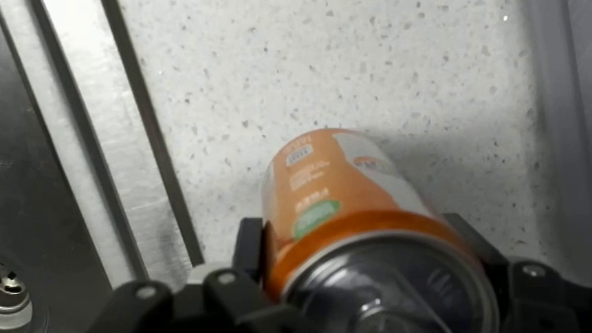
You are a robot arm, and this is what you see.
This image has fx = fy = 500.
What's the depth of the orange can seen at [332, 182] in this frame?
It's roughly 14.7 centimeters from the lens.
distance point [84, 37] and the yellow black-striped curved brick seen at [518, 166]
I can't find the yellow black-striped curved brick in this picture.
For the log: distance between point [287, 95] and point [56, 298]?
Around 25.9 centimeters.
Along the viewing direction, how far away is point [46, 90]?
Its depth is about 21.3 centimeters.
